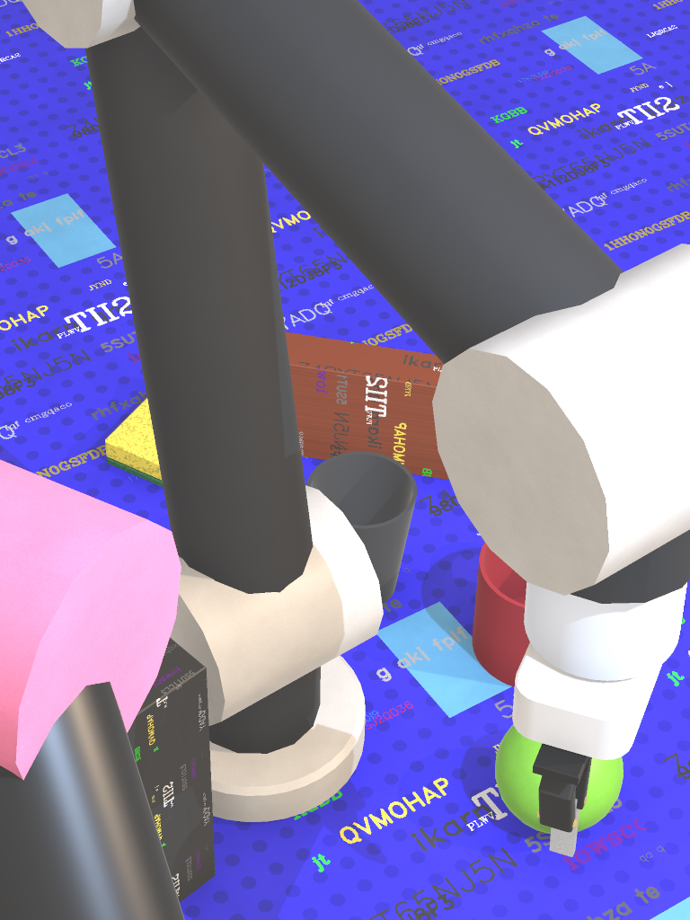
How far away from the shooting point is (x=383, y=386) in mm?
1487

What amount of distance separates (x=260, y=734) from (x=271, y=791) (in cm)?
3.6

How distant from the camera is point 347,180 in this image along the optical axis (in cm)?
89.0

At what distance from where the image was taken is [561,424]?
79.0 cm

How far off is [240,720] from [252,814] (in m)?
0.064

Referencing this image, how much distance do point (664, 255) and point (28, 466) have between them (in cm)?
77.5

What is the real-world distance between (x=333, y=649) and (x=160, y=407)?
20.3cm

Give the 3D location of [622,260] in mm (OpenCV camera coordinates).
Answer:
(236, -169, 1738)

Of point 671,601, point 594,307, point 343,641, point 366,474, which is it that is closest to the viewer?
point 594,307

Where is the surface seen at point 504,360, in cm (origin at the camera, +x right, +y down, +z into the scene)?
(6.3, -3.9, 80.5)

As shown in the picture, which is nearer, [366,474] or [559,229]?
[559,229]

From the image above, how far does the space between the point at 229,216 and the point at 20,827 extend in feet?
1.811

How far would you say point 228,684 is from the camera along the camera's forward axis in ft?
3.943

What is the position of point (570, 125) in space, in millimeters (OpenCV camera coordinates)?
(209, -309, 1886)

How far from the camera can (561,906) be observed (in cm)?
126.1

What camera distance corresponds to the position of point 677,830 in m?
1.305

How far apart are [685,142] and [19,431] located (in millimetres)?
692

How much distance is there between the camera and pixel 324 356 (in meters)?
1.500

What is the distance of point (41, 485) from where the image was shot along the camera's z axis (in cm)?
59.4

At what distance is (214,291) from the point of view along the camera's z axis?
109.2 centimetres

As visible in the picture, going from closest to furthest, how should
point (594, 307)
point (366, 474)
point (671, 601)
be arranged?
point (594, 307) < point (671, 601) < point (366, 474)

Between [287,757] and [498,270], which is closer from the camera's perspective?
[498,270]

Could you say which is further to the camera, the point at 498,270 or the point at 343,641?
the point at 343,641
